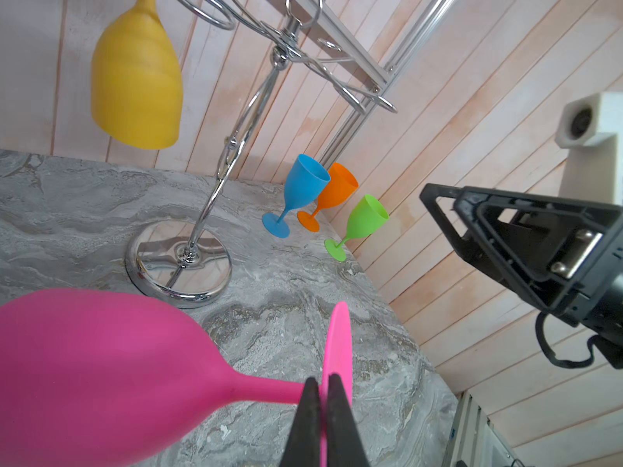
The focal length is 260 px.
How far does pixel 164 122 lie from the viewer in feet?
0.952

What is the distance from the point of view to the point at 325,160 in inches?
34.00

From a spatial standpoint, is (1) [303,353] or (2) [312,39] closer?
(1) [303,353]

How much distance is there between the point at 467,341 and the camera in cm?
66.9

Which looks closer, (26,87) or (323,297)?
(26,87)

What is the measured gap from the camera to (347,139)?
32.20 inches

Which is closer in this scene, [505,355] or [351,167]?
[505,355]

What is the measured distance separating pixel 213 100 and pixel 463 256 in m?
0.517

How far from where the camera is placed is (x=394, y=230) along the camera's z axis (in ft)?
2.535

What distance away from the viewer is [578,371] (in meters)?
0.544

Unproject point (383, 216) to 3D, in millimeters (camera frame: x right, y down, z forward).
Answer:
(174, -36, 623)

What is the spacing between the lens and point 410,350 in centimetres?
63.4

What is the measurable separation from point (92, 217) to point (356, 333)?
0.492 metres

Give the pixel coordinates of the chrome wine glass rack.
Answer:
[234,141]

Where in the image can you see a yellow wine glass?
(136,81)

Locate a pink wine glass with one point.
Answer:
(77, 376)

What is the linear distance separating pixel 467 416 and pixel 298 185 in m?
0.641

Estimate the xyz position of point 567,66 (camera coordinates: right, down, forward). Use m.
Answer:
(0.539, -0.328, 0.537)

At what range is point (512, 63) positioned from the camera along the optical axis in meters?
0.590

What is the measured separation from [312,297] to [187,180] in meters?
0.342
